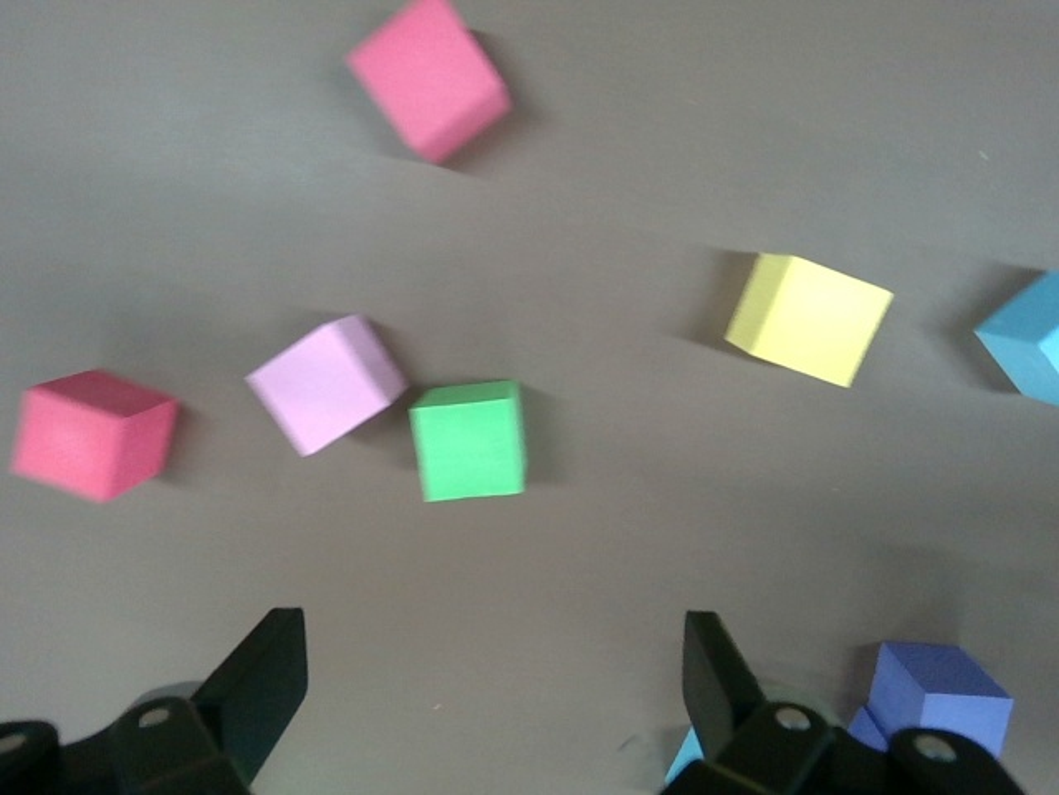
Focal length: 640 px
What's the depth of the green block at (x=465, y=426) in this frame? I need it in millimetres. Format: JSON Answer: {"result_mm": 392}
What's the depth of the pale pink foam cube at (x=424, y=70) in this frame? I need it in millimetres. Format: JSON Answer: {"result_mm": 345}
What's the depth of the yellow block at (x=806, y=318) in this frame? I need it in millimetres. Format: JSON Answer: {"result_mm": 369}
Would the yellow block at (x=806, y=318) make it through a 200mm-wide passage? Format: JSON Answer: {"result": true}
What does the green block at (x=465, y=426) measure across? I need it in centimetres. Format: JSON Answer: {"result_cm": 7}
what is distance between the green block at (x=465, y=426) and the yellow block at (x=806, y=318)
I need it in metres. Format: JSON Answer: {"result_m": 0.21}
